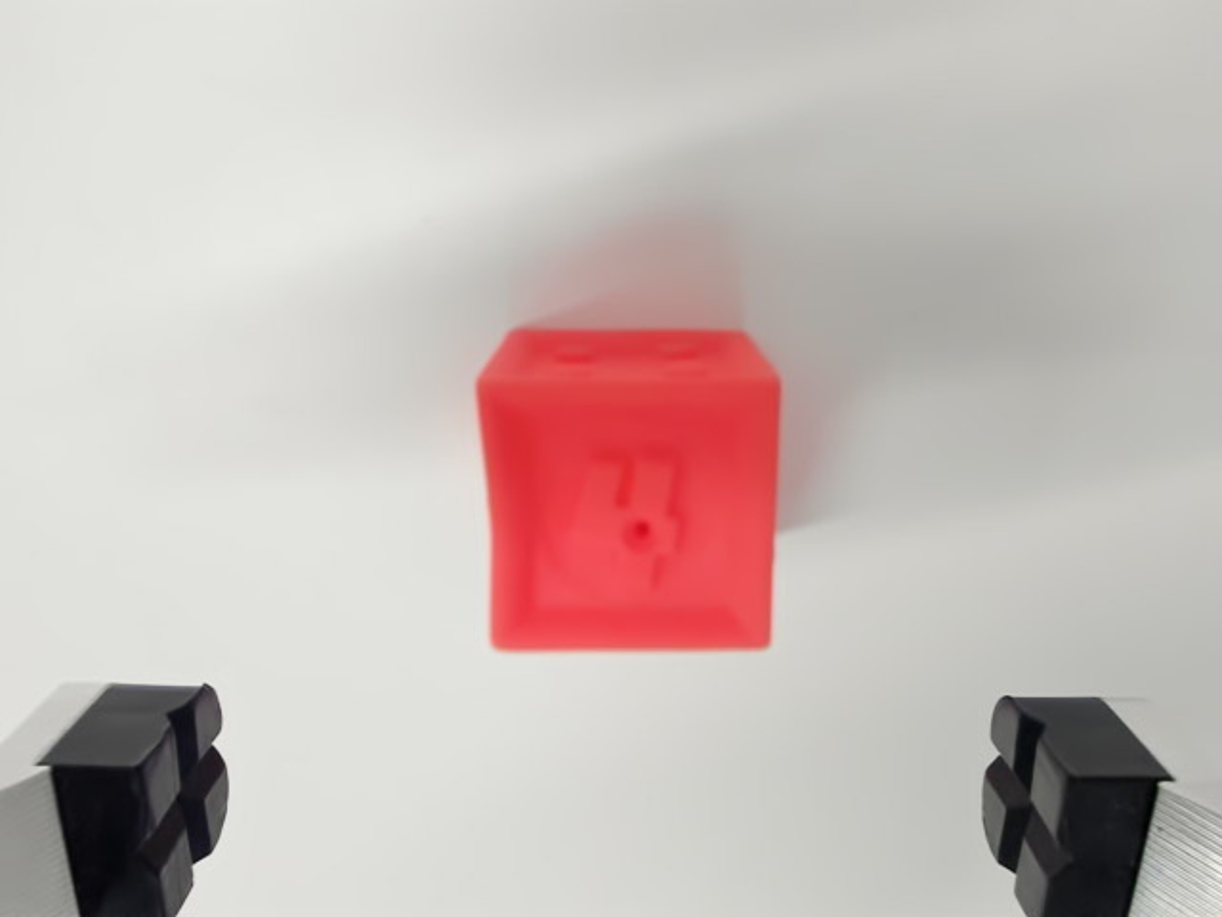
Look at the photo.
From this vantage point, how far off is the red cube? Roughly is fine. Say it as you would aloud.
Eighteen centimetres
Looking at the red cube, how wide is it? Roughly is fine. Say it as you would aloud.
Five centimetres
